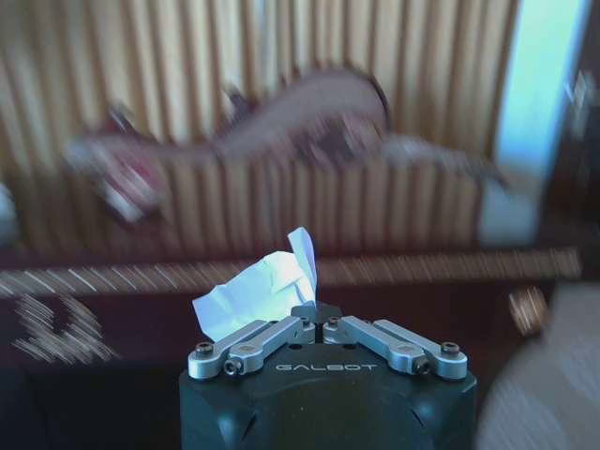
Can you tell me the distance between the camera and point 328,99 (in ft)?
5.89

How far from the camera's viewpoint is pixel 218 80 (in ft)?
7.22

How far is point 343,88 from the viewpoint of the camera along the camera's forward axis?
181.0 centimetres

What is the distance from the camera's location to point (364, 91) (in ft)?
5.99

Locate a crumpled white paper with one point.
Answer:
(258, 292)

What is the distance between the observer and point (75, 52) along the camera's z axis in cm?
211.1

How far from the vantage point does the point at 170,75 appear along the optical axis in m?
2.19
